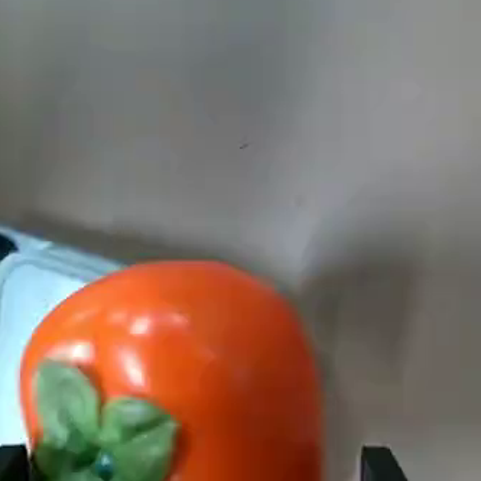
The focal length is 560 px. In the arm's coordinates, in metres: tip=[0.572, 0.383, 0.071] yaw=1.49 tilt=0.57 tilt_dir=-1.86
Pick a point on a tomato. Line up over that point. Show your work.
Tomato: at (191, 338)
Going straight down, the gripper lands at: (199, 451)
Gap right in the image ≈ 0.013 m
Gap up in the image ≈ 0.035 m
Image right, in the arm's axes = (cos(yaw), sin(yaw)) = (cos(1.49), sin(1.49)) = (0.081, 0.997)
Image up, in the arm's axes = (-sin(yaw), cos(yaw)) = (-0.997, 0.081)
Move = gap right * image right + gap up * image up = 0.013 * (0.081, 0.997) + 0.035 * (-0.997, 0.081) = (-0.034, 0.016) m
Target = tip + move = (0.572, 0.383) + (-0.034, 0.016) = (0.538, 0.399) m
Length of the move = sqrt((-0.034)^2 + 0.016^2) = 0.038 m
Lined up before the move (within 0.02 m)? 0.038 >= 0.02, so no
